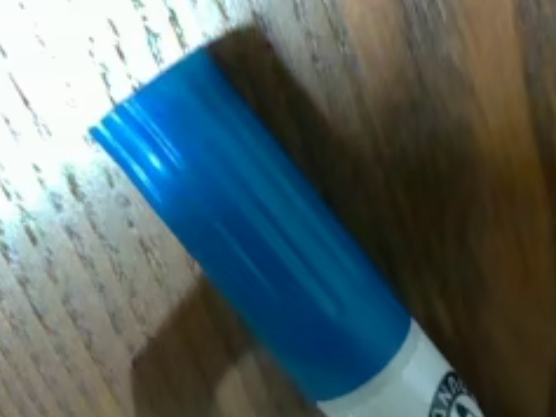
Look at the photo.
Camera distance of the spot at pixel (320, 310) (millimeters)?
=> About 83 mm
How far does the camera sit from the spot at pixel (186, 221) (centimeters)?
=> About 8.2 cm
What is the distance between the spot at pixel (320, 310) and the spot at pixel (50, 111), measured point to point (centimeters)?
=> About 4.0 cm
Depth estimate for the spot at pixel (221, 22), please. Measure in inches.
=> About 3.4 in
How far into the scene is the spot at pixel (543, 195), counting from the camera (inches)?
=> About 3.4 in
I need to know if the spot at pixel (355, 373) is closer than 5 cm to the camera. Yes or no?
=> No
